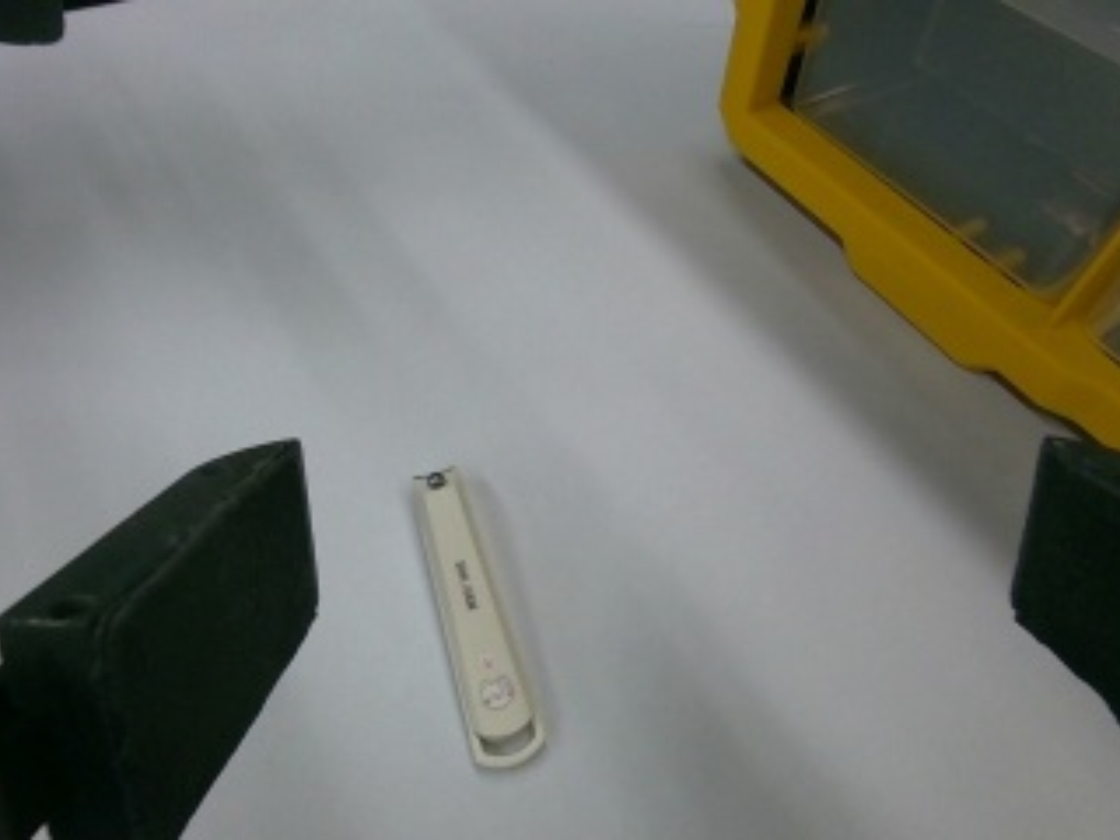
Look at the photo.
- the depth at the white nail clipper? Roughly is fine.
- 16 centimetres
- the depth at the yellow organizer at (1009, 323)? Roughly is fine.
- 21 centimetres
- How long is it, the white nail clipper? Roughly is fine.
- 7 centimetres
